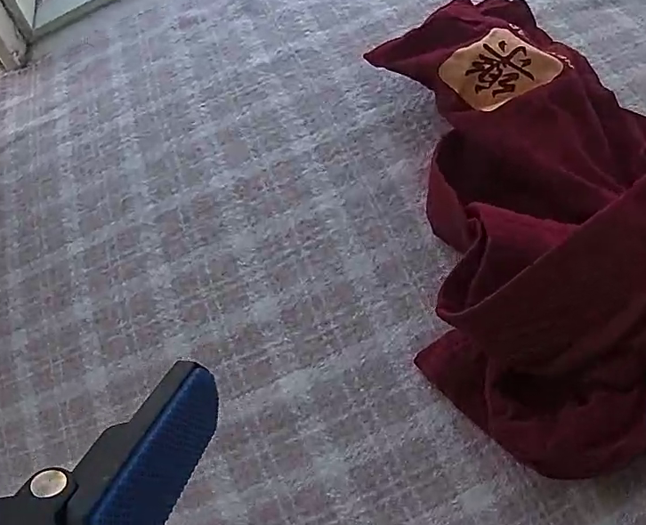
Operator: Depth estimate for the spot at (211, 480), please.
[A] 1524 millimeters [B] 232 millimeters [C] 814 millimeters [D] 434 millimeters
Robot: B
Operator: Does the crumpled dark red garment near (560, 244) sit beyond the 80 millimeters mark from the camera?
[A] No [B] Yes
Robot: B
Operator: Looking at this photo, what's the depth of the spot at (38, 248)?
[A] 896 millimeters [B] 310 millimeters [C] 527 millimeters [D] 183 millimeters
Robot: B
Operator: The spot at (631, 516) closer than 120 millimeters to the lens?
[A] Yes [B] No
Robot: B
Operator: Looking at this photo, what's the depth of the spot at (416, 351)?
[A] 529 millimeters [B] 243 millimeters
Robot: B
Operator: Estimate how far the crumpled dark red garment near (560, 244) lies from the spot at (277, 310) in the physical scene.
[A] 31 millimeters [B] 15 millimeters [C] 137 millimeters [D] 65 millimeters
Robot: C
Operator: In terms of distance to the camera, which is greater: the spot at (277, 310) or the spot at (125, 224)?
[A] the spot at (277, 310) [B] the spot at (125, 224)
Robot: B
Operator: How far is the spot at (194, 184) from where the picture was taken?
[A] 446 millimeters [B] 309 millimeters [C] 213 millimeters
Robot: B
